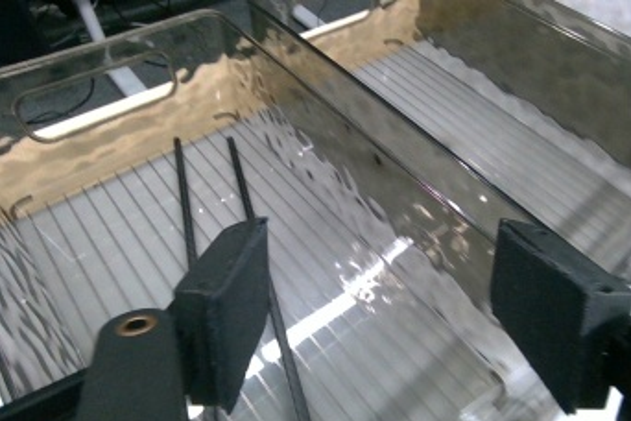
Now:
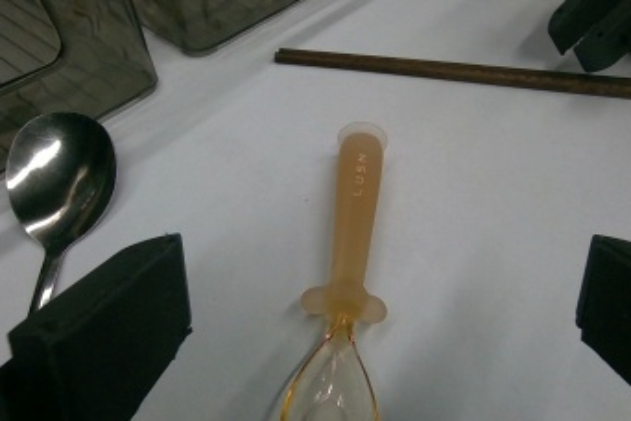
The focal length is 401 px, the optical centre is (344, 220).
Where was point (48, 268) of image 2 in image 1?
out of view
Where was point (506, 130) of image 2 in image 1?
out of view
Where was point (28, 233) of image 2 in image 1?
out of view
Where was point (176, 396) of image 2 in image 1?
out of view
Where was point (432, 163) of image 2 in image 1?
out of view
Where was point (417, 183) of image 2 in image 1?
out of view
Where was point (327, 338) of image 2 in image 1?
out of view
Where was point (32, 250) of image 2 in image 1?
out of view
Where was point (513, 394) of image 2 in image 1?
out of view
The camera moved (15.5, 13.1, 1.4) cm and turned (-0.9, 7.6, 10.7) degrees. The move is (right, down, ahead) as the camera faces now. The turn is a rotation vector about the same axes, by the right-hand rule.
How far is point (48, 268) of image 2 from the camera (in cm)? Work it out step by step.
Match in image 1: out of view, so can't triangulate
Depth by eye: about 13.3 cm
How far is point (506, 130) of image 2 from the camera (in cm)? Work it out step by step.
Match in image 1: out of view, so can't triangulate
Depth by eye: about 19.5 cm
